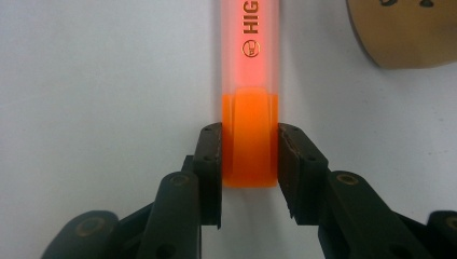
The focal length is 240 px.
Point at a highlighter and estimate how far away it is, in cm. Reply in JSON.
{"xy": [249, 22], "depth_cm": 8.4}
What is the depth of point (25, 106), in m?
0.11
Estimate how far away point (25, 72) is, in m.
0.11
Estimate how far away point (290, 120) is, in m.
0.11
